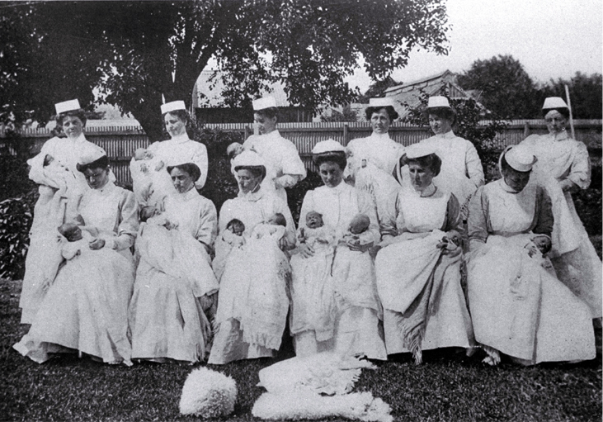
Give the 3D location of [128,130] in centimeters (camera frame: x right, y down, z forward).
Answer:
(-211, -99, 708)

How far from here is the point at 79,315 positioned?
4277 mm

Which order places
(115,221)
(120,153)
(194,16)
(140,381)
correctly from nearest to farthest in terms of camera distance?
(140,381), (115,221), (194,16), (120,153)

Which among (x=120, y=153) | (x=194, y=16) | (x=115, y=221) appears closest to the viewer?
(x=115, y=221)

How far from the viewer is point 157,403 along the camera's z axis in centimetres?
364

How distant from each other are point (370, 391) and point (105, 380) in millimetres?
1803

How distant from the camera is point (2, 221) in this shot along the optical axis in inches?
255

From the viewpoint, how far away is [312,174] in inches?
277

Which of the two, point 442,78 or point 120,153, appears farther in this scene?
point 120,153

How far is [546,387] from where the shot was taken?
375 centimetres

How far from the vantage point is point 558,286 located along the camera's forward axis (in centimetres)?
420

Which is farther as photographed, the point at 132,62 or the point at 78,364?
the point at 132,62

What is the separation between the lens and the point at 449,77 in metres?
5.94

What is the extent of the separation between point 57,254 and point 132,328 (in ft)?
2.91

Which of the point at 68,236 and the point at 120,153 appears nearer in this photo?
the point at 68,236

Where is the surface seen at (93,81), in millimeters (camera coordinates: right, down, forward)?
(-2131, -1327, 5945)

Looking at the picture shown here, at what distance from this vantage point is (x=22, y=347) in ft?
14.7

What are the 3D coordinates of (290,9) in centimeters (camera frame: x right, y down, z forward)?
(-10, -183, 529)

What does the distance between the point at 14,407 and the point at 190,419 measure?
1.20 m

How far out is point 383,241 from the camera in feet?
15.2

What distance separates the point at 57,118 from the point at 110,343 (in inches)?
97.5

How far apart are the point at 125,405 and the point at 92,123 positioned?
5703 mm

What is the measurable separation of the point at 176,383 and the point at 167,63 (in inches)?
136
